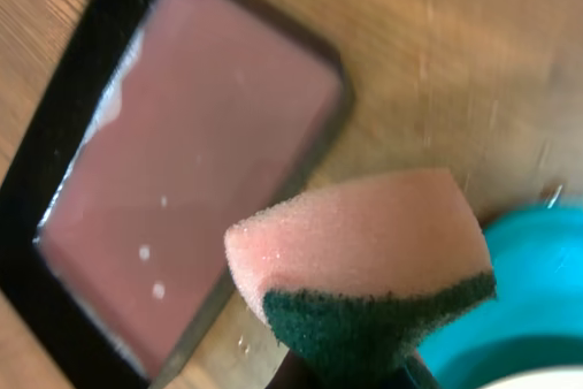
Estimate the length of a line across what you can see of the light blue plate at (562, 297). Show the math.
Actual size ≈ 7.6 cm
Endpoints: (557, 207), (566, 363)
Size in the image = √((566 - 557)² + (363 - 207)²) = 156 px
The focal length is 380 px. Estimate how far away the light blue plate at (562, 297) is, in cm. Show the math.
Depth = focal length × actual size / size in the image = 380 × 7.6 / 156 = 18.5 cm
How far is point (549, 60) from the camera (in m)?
0.187
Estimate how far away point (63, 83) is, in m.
0.250
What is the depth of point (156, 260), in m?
0.268
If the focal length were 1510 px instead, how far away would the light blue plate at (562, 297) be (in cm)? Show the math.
Depth = focal length × actual size / size in the image = 1510 × 7.6 / 156 = 73.6 cm
